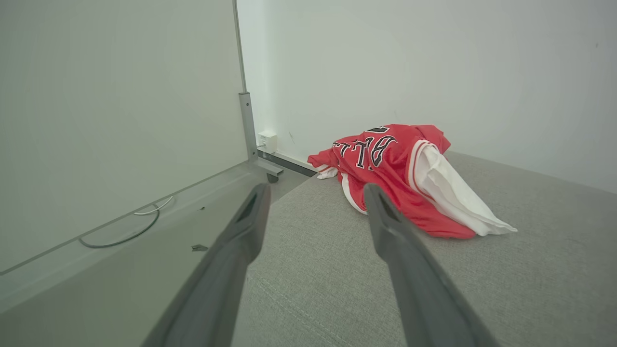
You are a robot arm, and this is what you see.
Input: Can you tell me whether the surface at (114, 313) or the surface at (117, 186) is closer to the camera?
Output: The surface at (114, 313)
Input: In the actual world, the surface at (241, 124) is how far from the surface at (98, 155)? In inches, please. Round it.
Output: 18 in
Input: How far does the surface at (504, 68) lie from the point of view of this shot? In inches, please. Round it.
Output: 21 in
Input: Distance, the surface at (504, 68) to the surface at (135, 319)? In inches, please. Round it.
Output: 40 in
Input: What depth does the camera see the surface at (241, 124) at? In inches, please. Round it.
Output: 36 in
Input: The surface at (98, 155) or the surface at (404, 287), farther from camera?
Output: The surface at (98, 155)
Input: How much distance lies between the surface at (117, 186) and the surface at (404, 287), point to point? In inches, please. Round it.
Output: 31 in
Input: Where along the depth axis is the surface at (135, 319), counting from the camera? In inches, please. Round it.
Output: 19 in
